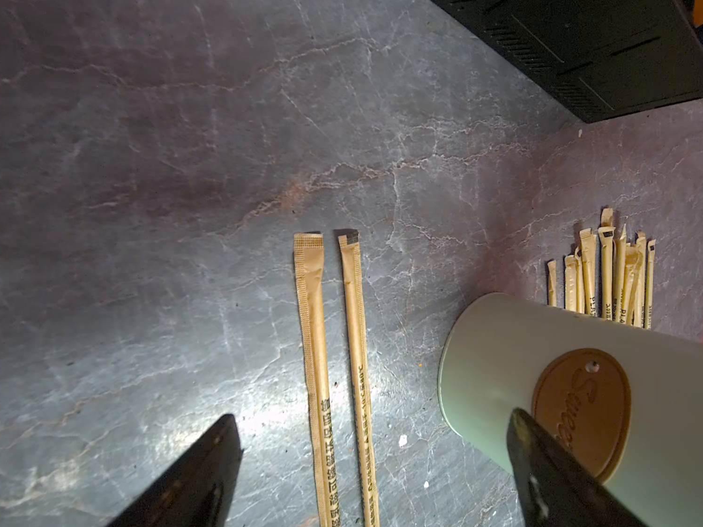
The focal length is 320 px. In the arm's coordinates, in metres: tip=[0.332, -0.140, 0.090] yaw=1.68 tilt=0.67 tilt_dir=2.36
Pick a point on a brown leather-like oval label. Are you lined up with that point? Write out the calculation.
Brown leather-like oval label: pixel (580, 396)
Spot straight below the gripper: (292, 344)
Error right in the picture ≈ 0.108 m
Error up in the picture ≈ -0.017 m
Picture right, in the arm's axes = (cos(yaw), sin(yaw)) = (cos(1.68), sin(1.68)) = (-0.109, 0.994)
Picture up, in the arm's axes = (-sin(yaw), cos(yaw)) = (-0.994, -0.109)
Move = error right * picture right + error up * picture up = 0.108 * (-0.109, 0.994) + (-0.017) * (-0.994, -0.109) = (0.005, 0.109) m
Target = tip + move = (0.332, -0.140) + (0.005, 0.109) = (0.337, -0.031) m
Length of the move = sqrt(0.005^2 + 0.109^2) = 0.109 m
Lined up (within 0.02 m)? 0.109 >= 0.02, so no
